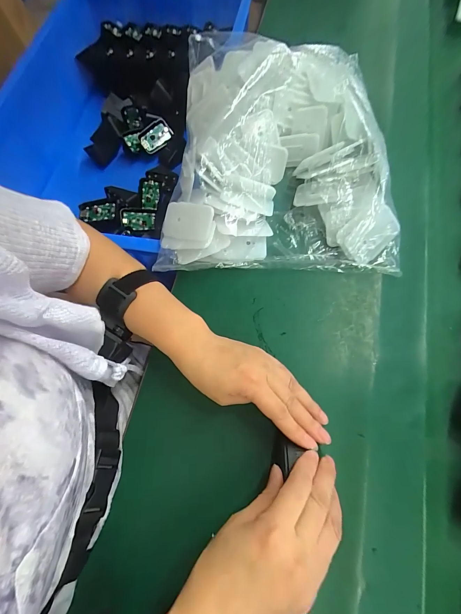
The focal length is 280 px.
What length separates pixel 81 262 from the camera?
276 millimetres

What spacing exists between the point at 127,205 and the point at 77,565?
0.496 metres

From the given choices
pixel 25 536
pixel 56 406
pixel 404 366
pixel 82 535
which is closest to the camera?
pixel 25 536

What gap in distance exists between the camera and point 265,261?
0.340 metres

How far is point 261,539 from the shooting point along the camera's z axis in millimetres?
185

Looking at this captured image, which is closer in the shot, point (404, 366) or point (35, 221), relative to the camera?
point (35, 221)

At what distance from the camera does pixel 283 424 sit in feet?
0.820

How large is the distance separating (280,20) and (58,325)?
0.719 metres

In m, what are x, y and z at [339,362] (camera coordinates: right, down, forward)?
(0.119, 0.060, 0.305)

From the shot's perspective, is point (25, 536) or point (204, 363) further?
point (204, 363)

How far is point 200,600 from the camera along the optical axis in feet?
0.594

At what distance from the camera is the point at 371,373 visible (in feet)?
0.969

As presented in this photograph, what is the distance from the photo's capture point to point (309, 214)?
1.167 ft

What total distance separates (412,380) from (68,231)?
372mm

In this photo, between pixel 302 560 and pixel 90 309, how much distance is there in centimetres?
22.4

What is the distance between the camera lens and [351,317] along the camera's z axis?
1.029 feet

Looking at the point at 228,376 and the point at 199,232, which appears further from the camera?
the point at 199,232

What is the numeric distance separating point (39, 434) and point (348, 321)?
0.962 feet

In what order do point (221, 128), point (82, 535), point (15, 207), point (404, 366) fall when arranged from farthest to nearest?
point (221, 128) → point (404, 366) → point (82, 535) → point (15, 207)

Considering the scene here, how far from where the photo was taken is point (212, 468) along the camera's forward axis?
0.282 metres

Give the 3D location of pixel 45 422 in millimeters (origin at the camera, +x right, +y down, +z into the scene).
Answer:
(-115, 72, 172)

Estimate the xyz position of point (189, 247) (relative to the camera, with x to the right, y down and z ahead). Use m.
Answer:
(-0.050, -0.072, 0.338)

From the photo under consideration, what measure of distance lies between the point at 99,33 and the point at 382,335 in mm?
795
